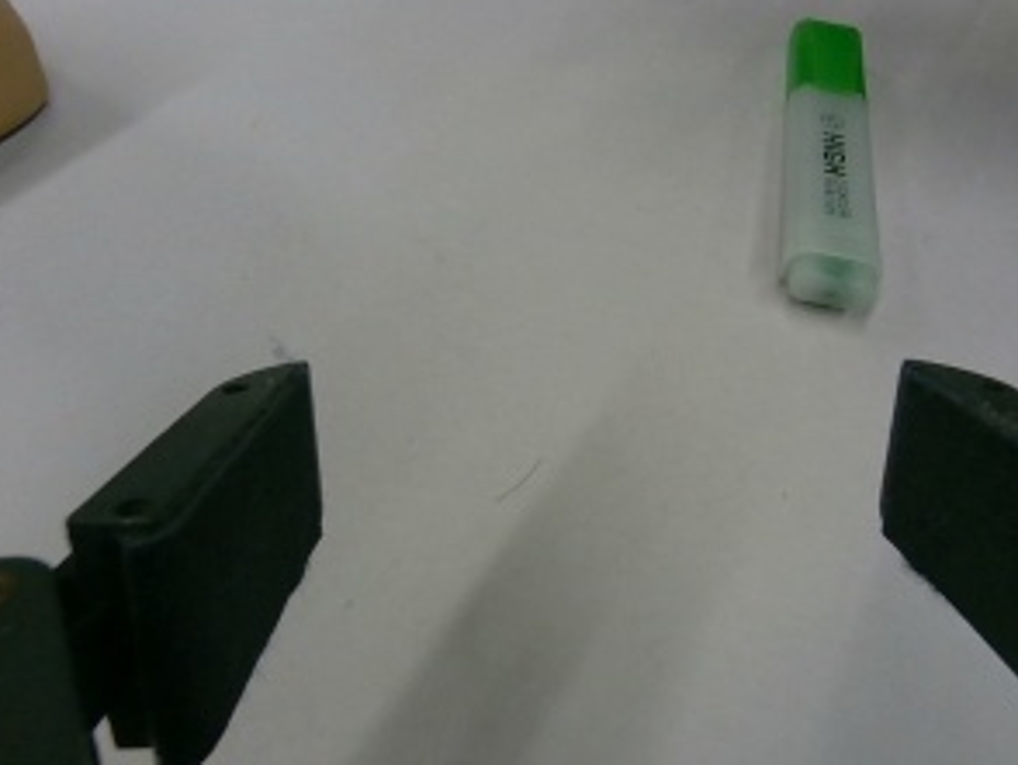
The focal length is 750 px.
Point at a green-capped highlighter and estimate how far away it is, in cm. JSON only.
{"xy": [832, 240], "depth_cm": 19.6}
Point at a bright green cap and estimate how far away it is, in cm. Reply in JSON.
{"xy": [825, 57], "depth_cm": 24.6}
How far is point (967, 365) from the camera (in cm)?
19.7
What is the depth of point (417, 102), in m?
0.240
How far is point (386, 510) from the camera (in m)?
0.162
